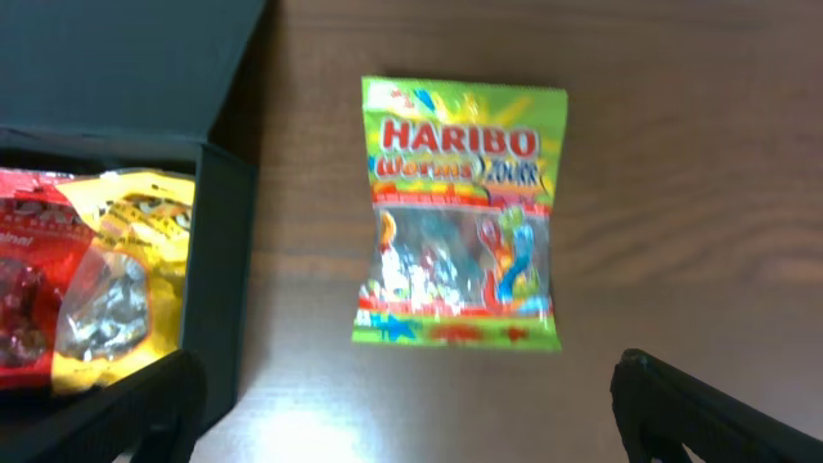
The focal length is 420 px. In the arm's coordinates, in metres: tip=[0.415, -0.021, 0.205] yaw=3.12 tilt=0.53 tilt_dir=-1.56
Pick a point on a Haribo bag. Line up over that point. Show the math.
Haribo bag: at (464, 139)
Where the gripper would land: (413, 308)
Error right in the image: about 0.035 m
Error up in the image: about 0.116 m
Image right, in the arm's axes = (cos(yaw), sin(yaw)) = (cos(3.12), sin(3.12)) = (-1.000, 0.022)
Image up, in the arm's axes = (-sin(yaw), cos(yaw)) = (-0.022, -1.000)
Move = error right * image right + error up * image up = 0.035 * (-1.000, 0.022) + 0.116 * (-0.022, -1.000) = (-0.038, -0.115) m
Target = tip + move = (0.415, -0.021) + (-0.038, -0.115) = (0.377, -0.136) m
Distance to move = sqrt((-0.038)^2 + (-0.115)^2) = 0.121 m
Lined up before moving (within 0.02 m)? 0.121 >= 0.02, so no
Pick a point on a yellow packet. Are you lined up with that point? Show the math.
Yellow packet: at (121, 309)
Where the gripper would land: (413, 308)
Error right in the image: about -0.187 m
Error up in the image: about 0.000 m
Image right, in the arm's axes = (cos(yaw), sin(yaw)) = (cos(3.12), sin(3.12)) = (-1.000, 0.022)
Image up, in the arm's axes = (-sin(yaw), cos(yaw)) = (-0.022, -1.000)
Move = error right * image right + error up * image up = -0.187 * (-1.000, 0.022) + 0.000 * (-0.022, -1.000) = (0.187, -0.004) m
Target = tip + move = (0.415, -0.021) + (0.187, -0.004) = (0.602, -0.025) m
Distance to move = sqrt(0.187^2 + (-0.004)^2) = 0.187 m
Lined up (within 0.02 m)? 0.187 >= 0.02, so no
